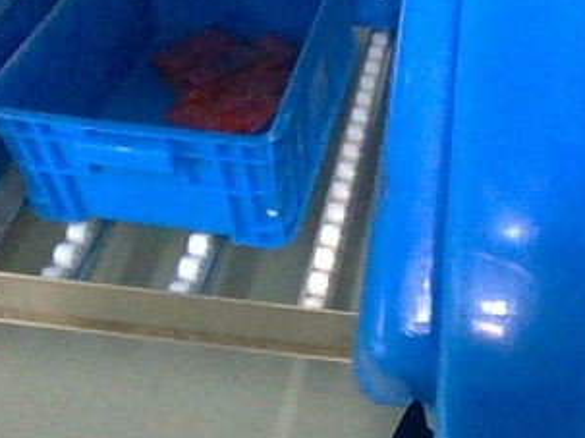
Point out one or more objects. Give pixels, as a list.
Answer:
- small trays (167, 139)

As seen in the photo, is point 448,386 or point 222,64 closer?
point 448,386

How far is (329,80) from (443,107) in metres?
0.888

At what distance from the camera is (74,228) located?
100.8 centimetres

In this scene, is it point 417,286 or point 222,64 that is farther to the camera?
point 222,64

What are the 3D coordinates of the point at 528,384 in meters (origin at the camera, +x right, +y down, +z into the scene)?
(0.020, 0.014, 0.065)

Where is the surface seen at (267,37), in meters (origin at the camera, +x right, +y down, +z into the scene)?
(-0.032, -0.255, 1.125)

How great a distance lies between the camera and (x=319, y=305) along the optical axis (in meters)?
0.900

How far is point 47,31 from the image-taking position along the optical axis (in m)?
0.909

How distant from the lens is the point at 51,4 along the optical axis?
1011 mm

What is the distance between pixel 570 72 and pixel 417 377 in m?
0.032

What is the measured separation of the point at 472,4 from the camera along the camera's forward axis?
0.246 feet

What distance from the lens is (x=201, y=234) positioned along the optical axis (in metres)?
0.989

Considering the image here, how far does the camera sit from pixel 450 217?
0.071 metres

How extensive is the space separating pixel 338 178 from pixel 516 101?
95.7cm

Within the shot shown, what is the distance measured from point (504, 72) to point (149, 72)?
1.076m

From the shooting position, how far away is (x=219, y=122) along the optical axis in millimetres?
1007
